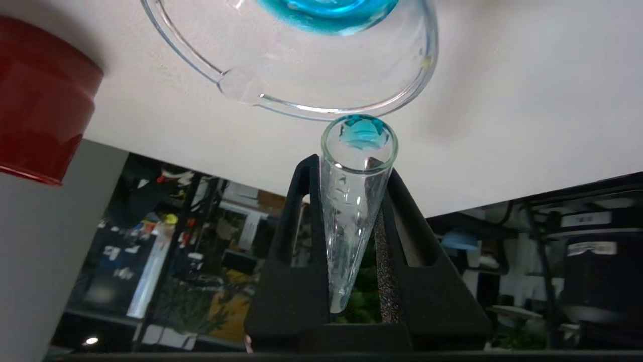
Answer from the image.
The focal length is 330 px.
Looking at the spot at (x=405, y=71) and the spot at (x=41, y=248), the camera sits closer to the spot at (x=405, y=71).
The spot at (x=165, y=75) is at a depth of 23.1 centimeters.
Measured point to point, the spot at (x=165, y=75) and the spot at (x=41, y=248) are 62.5 centimeters apart.
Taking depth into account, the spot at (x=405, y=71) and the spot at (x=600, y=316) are 25.5 centimeters apart.
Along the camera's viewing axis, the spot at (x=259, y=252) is 287.9 centimeters out.
